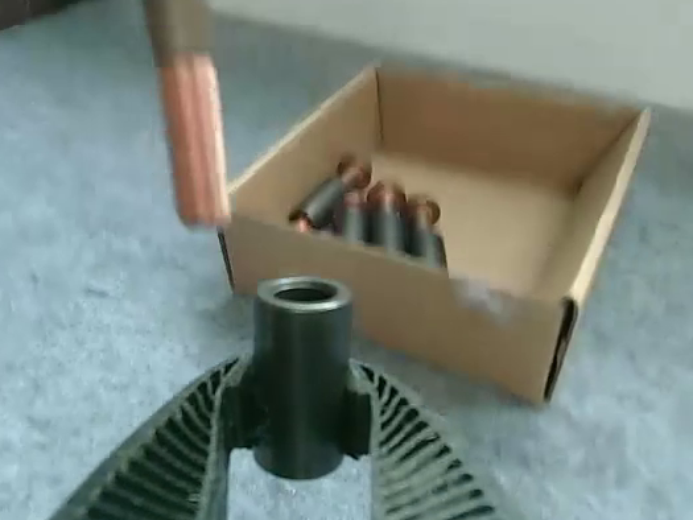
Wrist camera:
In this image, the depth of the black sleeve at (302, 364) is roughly 105 millimetres.
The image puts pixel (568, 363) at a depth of 243 millimetres.
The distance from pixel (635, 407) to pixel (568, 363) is 29 millimetres.
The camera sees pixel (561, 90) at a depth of 424 millimetres.
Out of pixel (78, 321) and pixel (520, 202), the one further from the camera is pixel (520, 202).
